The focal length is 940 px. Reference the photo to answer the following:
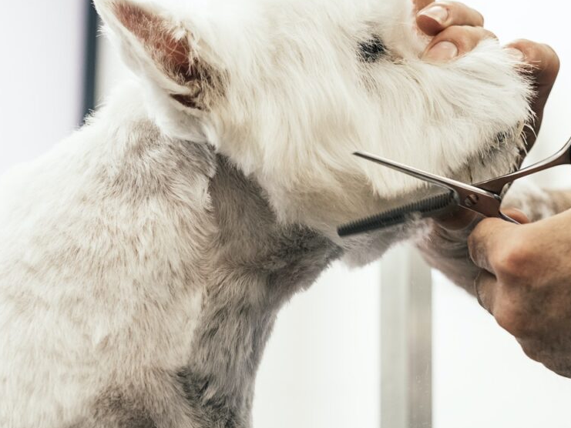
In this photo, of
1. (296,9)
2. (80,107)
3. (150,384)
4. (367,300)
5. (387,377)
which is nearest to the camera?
(150,384)

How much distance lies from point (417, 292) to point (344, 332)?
2.17ft

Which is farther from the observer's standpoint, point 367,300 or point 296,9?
point 367,300

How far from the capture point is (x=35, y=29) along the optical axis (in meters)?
2.47

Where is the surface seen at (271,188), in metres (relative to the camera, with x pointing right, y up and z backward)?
(-0.01, 0.02, -0.67)

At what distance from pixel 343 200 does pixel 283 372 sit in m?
1.09

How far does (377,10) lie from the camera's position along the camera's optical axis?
0.74 m

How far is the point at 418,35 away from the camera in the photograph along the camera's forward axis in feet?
2.57

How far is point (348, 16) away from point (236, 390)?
30 cm

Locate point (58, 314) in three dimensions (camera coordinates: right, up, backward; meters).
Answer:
(-0.15, -0.07, -0.61)

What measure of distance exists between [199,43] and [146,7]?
0.16ft

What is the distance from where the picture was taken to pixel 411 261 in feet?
3.08

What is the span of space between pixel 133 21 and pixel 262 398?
1.19m

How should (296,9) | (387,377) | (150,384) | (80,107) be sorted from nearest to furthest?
(150,384) < (296,9) < (387,377) < (80,107)

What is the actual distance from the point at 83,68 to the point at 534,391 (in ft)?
6.12

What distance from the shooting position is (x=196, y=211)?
0.66 meters

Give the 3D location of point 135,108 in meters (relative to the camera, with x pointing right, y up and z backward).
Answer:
(-0.11, 0.08, -0.70)

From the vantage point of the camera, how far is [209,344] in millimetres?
644

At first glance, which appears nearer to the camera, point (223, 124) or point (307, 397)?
point (223, 124)

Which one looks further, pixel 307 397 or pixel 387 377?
pixel 307 397

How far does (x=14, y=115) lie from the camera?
2.41 metres

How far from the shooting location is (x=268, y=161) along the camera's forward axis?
2.19ft

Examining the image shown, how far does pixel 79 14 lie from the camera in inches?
101
